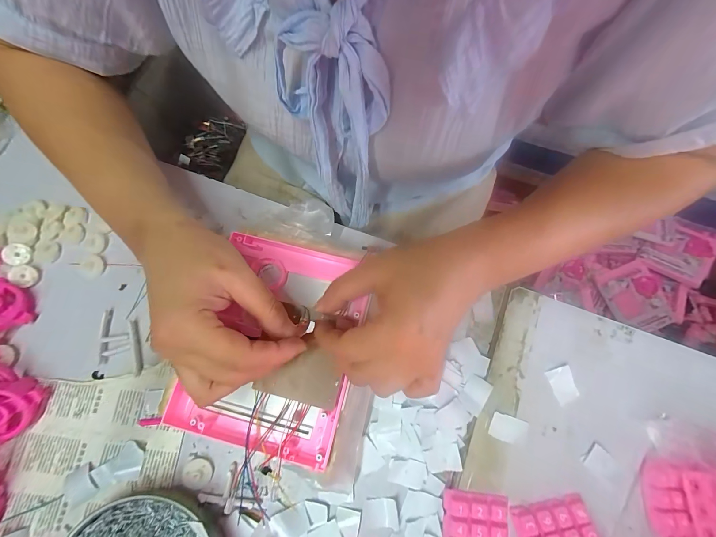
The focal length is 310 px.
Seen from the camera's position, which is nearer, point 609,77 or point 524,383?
point 609,77

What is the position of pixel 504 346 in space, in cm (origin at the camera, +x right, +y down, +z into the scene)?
(13.1, 7.0, 27.4)

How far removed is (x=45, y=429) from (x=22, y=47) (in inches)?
12.29

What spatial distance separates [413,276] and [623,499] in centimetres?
25.4

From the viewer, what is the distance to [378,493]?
0.832ft

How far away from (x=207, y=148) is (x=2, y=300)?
20.56 inches

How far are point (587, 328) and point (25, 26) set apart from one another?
1.644ft

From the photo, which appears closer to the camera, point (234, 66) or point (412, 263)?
point (412, 263)

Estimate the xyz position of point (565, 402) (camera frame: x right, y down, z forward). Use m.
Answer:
(0.178, 0.115, 0.263)

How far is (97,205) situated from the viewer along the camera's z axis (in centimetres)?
21.3

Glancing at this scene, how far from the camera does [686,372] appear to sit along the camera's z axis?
0.268m

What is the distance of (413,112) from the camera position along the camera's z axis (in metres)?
0.204

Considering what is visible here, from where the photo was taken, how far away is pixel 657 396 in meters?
0.264

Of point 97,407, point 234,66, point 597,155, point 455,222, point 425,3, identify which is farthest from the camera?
point 455,222

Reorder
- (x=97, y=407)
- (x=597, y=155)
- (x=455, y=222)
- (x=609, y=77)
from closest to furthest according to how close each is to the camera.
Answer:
(x=609, y=77) → (x=597, y=155) → (x=97, y=407) → (x=455, y=222)

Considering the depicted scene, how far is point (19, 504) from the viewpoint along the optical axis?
25.8 cm

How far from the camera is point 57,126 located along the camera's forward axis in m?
0.232

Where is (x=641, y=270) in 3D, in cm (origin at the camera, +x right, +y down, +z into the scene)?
(68.1, 0.5, 73.6)

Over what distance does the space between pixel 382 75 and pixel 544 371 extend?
268mm

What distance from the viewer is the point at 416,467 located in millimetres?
255

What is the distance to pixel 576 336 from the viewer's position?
27.8cm

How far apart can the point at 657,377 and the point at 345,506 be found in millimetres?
291

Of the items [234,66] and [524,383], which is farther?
[524,383]
